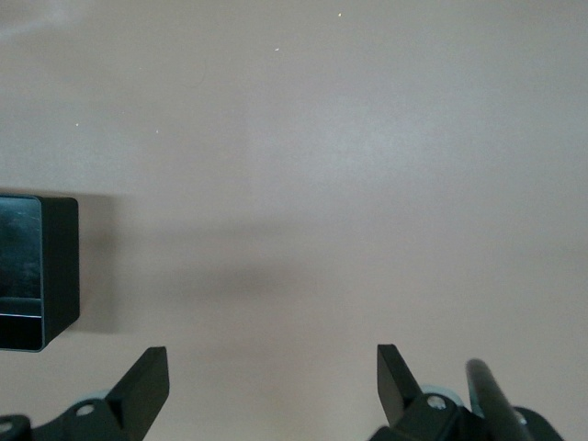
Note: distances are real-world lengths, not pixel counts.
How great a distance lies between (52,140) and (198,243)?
30.5 centimetres

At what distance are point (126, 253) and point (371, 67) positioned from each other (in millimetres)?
523

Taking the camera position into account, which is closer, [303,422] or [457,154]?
[457,154]

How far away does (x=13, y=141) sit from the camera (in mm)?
605

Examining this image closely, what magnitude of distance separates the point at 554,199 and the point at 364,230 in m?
0.323

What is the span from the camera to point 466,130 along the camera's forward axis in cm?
58.3

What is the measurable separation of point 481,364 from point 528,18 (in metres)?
0.644

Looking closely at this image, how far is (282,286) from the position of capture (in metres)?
0.623

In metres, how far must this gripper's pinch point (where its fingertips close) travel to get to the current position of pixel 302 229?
0.449

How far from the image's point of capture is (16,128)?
1.977ft

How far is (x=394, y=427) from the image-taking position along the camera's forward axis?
87 mm

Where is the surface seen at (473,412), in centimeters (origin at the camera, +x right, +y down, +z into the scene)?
(5.4, 5.8, 10.7)

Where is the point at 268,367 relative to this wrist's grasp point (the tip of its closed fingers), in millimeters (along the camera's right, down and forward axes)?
(-39, 203, 478)

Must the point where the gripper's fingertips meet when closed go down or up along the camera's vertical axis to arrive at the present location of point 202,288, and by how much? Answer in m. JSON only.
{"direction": "down", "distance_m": 0.057}

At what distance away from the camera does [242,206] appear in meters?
0.608

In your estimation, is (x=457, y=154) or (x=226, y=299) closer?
(x=457, y=154)

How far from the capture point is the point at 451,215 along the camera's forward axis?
0.600 metres

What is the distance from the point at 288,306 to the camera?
0.627 metres

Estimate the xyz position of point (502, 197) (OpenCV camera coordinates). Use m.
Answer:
(0.346, -0.040, 0.594)

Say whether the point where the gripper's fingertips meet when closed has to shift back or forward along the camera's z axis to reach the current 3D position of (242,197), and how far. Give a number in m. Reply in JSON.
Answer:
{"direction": "forward", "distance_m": 0.443}

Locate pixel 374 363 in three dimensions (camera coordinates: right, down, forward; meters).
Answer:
(0.140, 0.254, 0.635)

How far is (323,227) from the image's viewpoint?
60.9 centimetres

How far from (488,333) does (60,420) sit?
67.7 centimetres

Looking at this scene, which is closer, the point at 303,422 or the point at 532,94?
the point at 532,94

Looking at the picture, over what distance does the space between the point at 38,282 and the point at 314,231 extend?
19.15 inches
